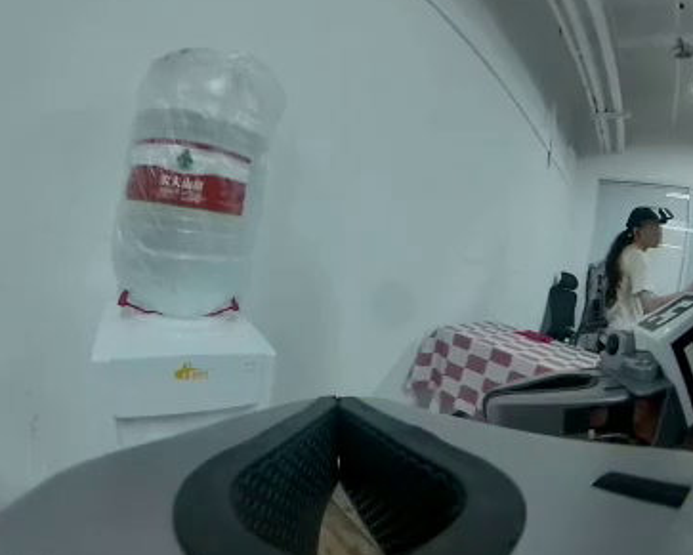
farther from viewpoint the dispenser vs point (270, 14): Point (270, 14)
